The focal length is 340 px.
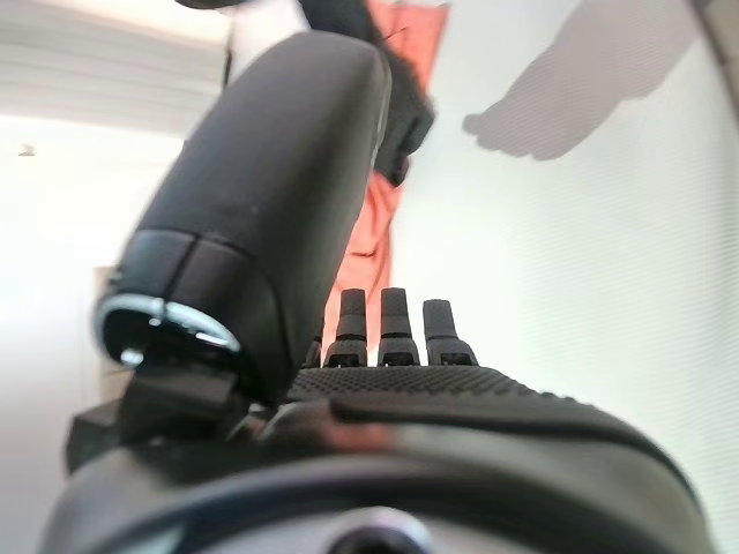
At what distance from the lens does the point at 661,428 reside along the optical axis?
280 millimetres

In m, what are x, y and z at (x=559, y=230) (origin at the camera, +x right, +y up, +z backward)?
(0.203, 0.041, -0.330)

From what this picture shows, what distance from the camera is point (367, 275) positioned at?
45.6 centimetres

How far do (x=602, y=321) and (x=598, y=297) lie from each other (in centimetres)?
2.1

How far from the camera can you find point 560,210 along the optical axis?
0.332 meters

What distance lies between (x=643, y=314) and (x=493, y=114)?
0.234 meters

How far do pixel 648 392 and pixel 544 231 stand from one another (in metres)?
0.158

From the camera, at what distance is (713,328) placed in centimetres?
28.0

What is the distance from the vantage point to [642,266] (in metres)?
0.299

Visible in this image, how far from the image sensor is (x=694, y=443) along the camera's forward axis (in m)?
0.272

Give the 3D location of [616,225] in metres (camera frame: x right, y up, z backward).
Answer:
(0.242, 0.042, -0.311)

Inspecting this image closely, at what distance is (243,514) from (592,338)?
35.4 centimetres

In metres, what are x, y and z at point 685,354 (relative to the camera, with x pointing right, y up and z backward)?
(0.277, -0.066, -0.281)

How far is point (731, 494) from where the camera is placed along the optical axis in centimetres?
26.0

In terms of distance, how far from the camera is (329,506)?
43 mm

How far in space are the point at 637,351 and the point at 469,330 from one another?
0.137 metres

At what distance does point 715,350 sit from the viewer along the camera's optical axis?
278 millimetres

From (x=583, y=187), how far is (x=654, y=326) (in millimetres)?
133
